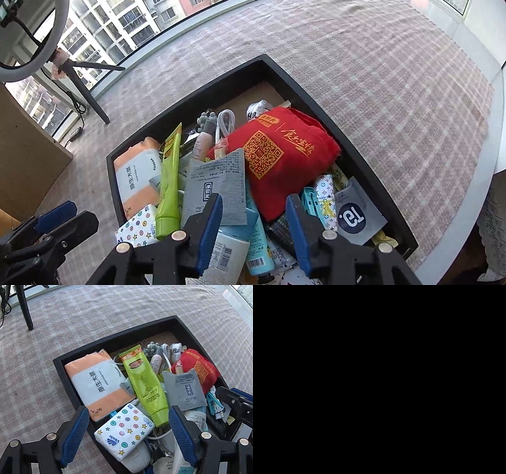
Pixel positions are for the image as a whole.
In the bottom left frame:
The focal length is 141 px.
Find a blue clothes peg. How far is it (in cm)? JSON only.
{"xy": [215, 404], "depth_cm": 26.0}
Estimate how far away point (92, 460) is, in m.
0.21
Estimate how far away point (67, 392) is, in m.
0.21
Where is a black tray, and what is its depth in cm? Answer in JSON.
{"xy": [109, 340], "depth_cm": 26.6}
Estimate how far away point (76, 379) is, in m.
0.22
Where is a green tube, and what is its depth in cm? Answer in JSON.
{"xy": [145, 384], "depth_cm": 22.7}
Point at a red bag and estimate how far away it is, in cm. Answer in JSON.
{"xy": [198, 368], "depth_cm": 25.2}
